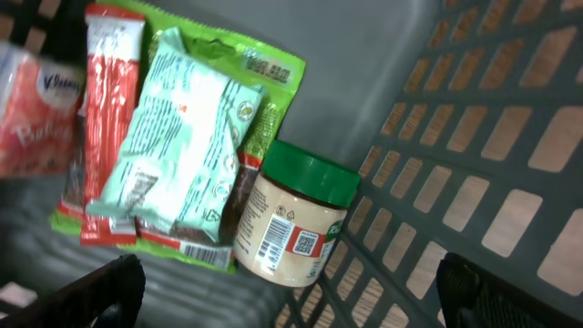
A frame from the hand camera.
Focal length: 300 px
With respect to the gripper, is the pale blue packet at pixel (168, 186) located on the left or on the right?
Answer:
left
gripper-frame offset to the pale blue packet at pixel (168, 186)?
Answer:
left by 7.6cm, down by 2.0cm and forward by 8.8cm
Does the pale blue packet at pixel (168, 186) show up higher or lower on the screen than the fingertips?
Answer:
higher
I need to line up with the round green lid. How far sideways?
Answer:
right by 0.7cm
